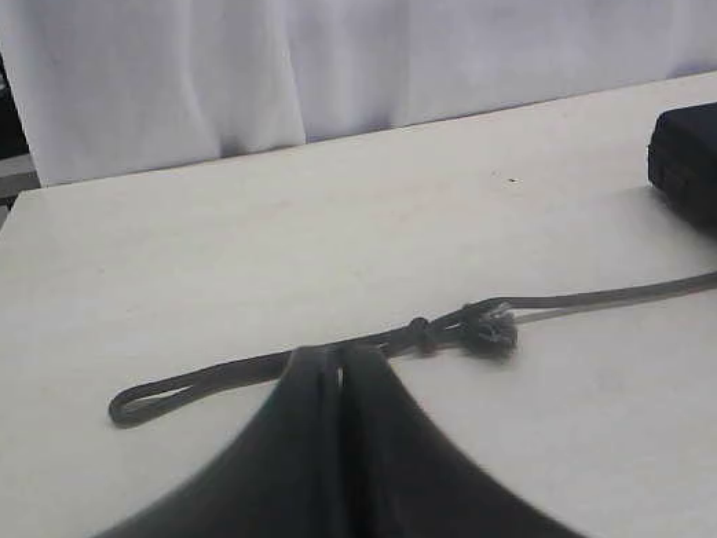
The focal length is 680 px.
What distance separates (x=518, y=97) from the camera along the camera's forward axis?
716 mm

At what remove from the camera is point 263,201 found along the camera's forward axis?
1.968 ft

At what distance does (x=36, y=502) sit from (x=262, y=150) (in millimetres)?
410

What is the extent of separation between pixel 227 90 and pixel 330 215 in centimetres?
17.1

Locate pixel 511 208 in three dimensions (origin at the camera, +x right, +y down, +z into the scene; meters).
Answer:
(0.123, -0.049, 0.546)

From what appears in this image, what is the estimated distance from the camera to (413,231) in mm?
534

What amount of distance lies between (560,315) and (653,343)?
5.4 cm

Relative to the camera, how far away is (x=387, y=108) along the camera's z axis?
2.267ft

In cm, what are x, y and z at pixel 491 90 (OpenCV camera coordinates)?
(13.9, -18.7, 70.5)

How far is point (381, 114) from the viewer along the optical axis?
2.281 ft

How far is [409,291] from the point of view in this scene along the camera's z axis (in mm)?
470

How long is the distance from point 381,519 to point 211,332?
0.400 meters

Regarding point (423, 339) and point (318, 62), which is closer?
point (423, 339)

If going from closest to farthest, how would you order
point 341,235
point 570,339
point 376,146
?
point 570,339, point 341,235, point 376,146

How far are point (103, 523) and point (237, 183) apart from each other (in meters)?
0.362

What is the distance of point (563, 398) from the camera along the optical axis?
0.375 meters

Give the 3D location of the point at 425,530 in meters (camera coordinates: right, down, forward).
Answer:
(0.006, 0.024, 0.063)

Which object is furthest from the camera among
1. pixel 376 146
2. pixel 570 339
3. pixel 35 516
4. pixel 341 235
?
pixel 376 146

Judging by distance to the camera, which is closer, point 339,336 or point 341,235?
point 339,336

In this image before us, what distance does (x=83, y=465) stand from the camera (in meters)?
0.366

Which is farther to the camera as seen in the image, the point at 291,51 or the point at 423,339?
the point at 291,51

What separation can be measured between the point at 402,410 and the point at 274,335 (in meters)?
0.357

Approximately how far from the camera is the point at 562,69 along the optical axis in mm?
706
